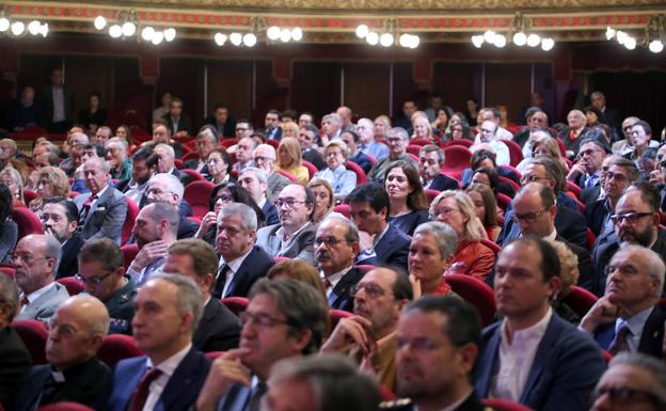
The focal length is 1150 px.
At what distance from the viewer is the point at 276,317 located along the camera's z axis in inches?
126

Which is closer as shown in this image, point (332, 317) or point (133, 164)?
point (332, 317)

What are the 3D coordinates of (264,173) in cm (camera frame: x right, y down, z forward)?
(-45, -21, 746)

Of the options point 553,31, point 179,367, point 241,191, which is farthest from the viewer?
point 553,31

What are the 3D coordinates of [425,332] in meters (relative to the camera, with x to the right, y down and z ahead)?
(0.24, 0.32, 2.92)

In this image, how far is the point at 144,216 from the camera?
18.6ft

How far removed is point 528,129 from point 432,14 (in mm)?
3462

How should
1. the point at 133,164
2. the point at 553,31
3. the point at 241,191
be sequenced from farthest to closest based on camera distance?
the point at 553,31 > the point at 133,164 > the point at 241,191

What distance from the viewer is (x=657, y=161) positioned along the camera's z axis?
7500mm

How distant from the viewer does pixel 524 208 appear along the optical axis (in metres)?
5.31

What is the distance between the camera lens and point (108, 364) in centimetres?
400

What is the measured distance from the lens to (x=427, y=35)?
48.9 feet

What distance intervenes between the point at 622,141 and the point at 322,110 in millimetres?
6980

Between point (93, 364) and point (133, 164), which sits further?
point (133, 164)

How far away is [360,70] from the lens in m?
16.7

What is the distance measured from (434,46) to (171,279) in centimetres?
1285

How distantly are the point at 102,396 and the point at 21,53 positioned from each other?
12624mm

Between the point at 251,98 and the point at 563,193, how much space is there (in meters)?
10.4

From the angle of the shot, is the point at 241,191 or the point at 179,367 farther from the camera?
the point at 241,191

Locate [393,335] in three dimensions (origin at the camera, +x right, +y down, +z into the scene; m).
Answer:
(0.19, 0.42, 3.68)

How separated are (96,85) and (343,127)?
5266mm

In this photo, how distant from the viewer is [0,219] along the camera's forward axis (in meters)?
6.41

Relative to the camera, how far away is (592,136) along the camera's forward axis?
9.87 metres
